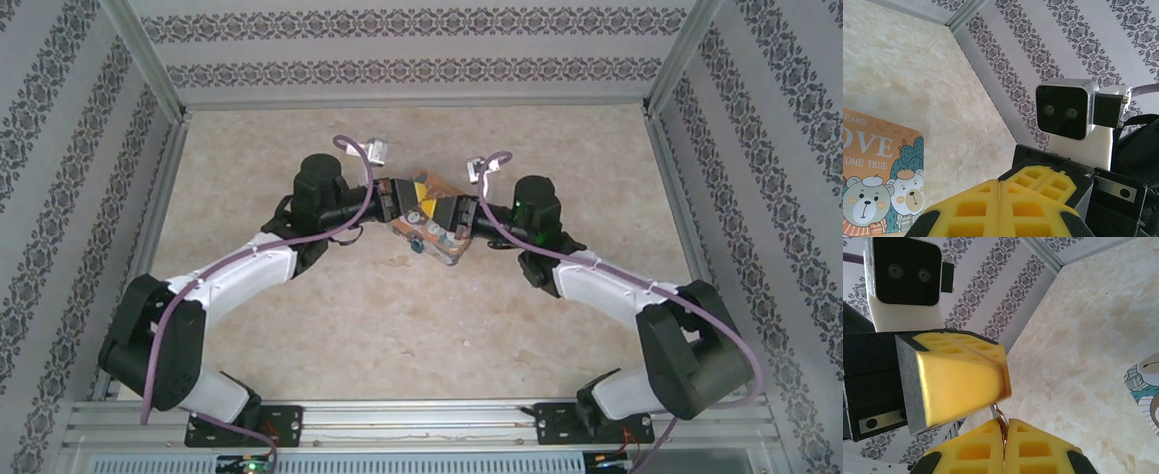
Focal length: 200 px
forward distance from the gripper tips along the approach axis to the orange tin at x=877, y=173 ... 9.3 centimetres
the orange tin at x=877, y=173 lateral displacement from the gripper axis ... left 13.2 centimetres
